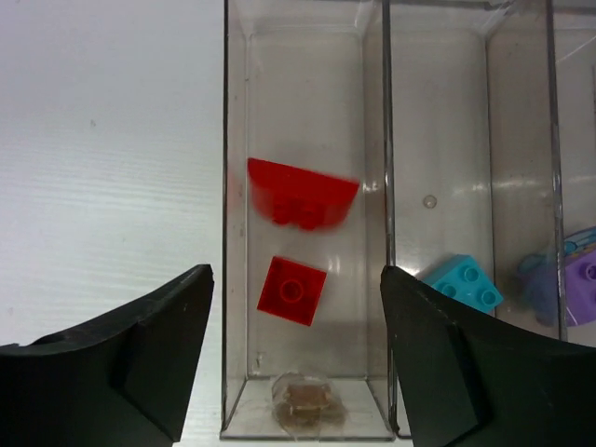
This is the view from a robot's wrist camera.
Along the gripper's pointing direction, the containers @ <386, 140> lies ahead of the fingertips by 89mm.
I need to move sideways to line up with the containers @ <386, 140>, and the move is 51mm right.
